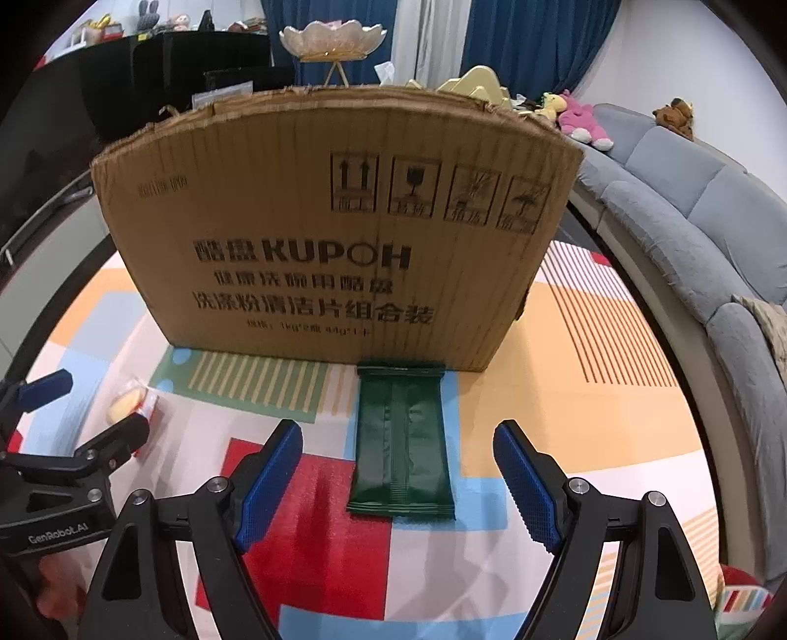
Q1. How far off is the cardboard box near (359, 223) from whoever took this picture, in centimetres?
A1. About 11.1 centimetres.

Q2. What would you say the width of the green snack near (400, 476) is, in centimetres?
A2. Probably around 4.7 centimetres.

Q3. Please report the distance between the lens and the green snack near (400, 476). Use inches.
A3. 5.6 inches or so.

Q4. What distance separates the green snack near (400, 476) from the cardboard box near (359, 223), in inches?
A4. Just about 4.7 inches.

